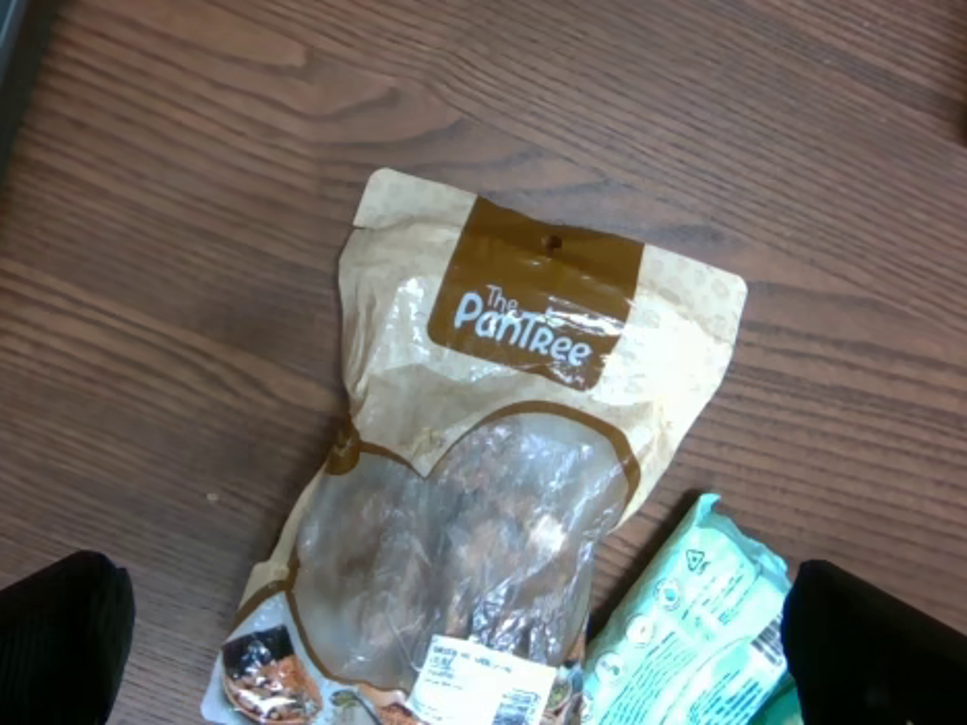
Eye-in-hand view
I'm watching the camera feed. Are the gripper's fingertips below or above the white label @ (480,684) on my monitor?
Above
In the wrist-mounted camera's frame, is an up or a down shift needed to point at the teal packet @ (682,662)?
Down
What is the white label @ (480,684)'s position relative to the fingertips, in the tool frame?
Right by 0.012 meters, down by 0.147 meters and forward by 0.098 meters
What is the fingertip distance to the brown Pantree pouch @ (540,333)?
Around 0.164 meters
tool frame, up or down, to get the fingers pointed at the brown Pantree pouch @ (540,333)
Down
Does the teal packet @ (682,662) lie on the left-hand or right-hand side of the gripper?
Right
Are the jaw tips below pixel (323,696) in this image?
No
